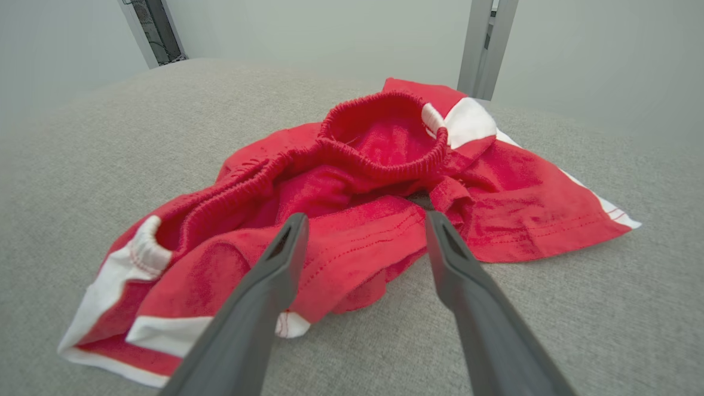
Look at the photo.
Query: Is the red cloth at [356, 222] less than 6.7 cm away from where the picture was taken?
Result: No
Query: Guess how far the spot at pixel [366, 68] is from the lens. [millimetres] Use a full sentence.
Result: The spot at pixel [366, 68] has a depth from the camera of 712 mm.
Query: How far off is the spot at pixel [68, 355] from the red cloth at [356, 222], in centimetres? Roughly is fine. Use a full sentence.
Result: Taking depth into account, the red cloth at [356, 222] and the spot at pixel [68, 355] are 16 cm apart.
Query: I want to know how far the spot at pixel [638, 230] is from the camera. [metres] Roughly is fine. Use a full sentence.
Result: Along the camera's viewing axis, the spot at pixel [638, 230] is 0.18 m out.
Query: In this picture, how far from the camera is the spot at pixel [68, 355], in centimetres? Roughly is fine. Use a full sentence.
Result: Looking through the camera, the spot at pixel [68, 355] is about 14 cm away.
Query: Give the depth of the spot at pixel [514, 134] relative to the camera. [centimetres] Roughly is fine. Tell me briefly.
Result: The spot at pixel [514, 134] sits 27 cm from the camera.
